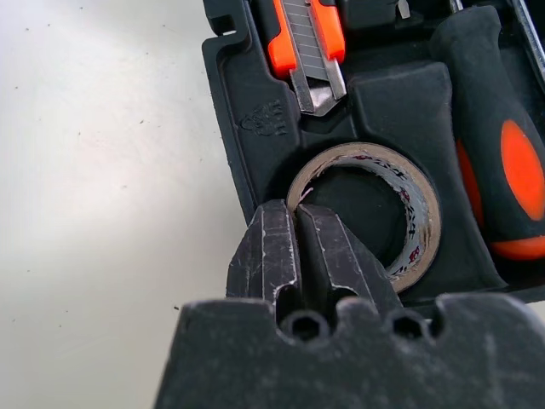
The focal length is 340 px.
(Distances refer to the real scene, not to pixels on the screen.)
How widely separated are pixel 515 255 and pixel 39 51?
0.626ft

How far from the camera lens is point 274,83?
105mm

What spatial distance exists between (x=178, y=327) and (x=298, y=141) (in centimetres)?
6.9

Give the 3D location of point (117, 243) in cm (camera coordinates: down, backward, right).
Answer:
(1.5, -13.1, -5.9)

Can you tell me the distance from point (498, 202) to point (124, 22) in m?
0.152

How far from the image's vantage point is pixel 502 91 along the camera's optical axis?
0.098 meters

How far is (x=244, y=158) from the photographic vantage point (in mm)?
103

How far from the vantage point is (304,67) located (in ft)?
0.345

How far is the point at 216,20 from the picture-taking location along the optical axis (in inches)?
4.26

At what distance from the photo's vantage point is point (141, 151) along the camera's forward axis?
0.135 meters

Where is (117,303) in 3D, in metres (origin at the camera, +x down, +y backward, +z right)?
(0.039, -0.129, -0.058)

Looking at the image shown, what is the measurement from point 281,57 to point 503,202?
8.0 centimetres

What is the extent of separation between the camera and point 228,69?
4.18 inches

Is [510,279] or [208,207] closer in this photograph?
[510,279]

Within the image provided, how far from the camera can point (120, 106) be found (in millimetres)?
138

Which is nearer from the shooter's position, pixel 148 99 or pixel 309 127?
pixel 309 127

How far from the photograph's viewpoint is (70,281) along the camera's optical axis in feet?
0.426

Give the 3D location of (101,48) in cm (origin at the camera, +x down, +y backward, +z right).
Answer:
(-6.6, -14.2, -7.0)

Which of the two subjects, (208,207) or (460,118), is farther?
(208,207)

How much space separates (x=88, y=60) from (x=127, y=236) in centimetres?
7.7

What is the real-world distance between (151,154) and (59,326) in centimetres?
7.5
